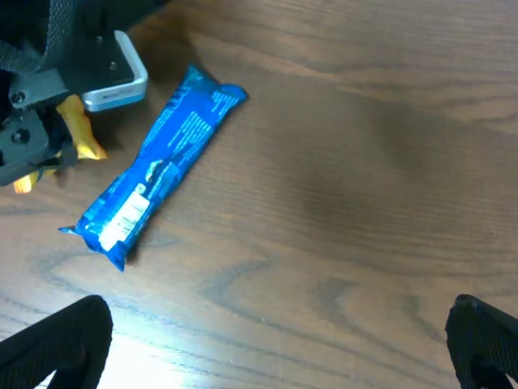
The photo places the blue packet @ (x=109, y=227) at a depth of 26.8 cm.
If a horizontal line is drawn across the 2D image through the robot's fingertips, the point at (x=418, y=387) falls below it.
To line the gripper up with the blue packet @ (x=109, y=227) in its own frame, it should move 12.7 cm to the left and 6.3 cm down.
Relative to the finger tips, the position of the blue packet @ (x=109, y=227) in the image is higher.
